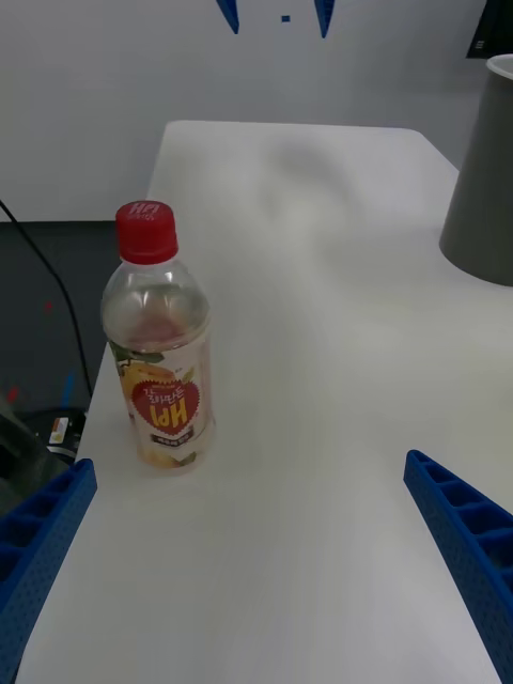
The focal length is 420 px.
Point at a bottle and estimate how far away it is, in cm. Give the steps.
Pixel: (155, 324)
Endpoints: (113, 349), (208, 322)
Size in pixels = √((208 - 113)² + (349 - 322)²) = 99 px
Real size ≈ 6.0 cm
Distance from the camera = focal length · real size / size in pixels = 420 · 6.0 / 99 = 25.5 cm
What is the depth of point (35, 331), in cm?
153.6
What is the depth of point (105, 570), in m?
0.280
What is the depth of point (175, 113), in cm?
173.2
